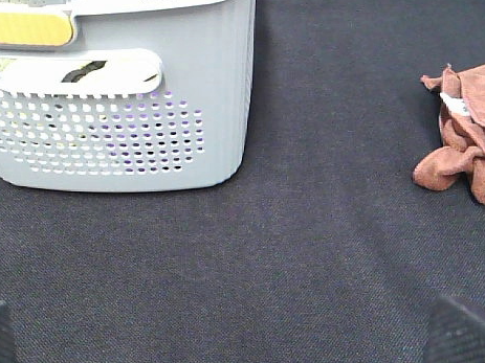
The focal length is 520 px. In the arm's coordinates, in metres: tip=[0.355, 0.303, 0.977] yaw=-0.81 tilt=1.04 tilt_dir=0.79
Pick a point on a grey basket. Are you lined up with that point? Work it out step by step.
Grey basket: at (118, 116)
Where the gripper would land if lowered vertically: below the image
Offset right in the image ≈ -0.078 m
Offset up in the image ≈ 0.230 m
Image right, in the arm's axes = (cos(yaw), sin(yaw)) = (cos(-0.81), sin(-0.81)) = (0.689, -0.724)
Image up, in the arm's axes = (-sin(yaw), cos(yaw)) = (0.724, 0.689)
Move = offset right × image right + offset up × image up = -0.078 × (0.689, -0.724) + 0.230 × (0.724, 0.689) = (0.113, 0.215) m
Goal = tip + move = (0.355, 0.303) + (0.113, 0.215) = (0.468, 0.518) m
Length of the move = √(0.113² + 0.215²) = 0.243 m
Lined up (within 0.02 m)? 0.243 ≥ 0.02, so no
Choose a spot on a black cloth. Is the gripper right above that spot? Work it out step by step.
Black cloth: at (233, 265)
Where the gripper would land if lowered vertically: below the image
Offset right in the image ≈ 0.005 m
Offset up in the image ≈ 0.160 m
Image right, in the arm's axes = (cos(yaw), sin(yaw)) = (cos(-0.81), sin(-0.81)) = (0.689, -0.724)
Image up, in the arm's axes = (-sin(yaw), cos(yaw)) = (0.724, 0.689)
Move = offset right × image right + offset up × image up = 0.005 × (0.689, -0.724) + 0.160 × (0.724, 0.689) = (0.119, 0.107) m
Goal = tip + move = (0.355, 0.303) + (0.119, 0.107) = (0.474, 0.410) m
Length of the move = √(0.119² + 0.107²) = 0.160 m
Lined up (within 0.02 m)? 0.160 ≥ 0.02, so no
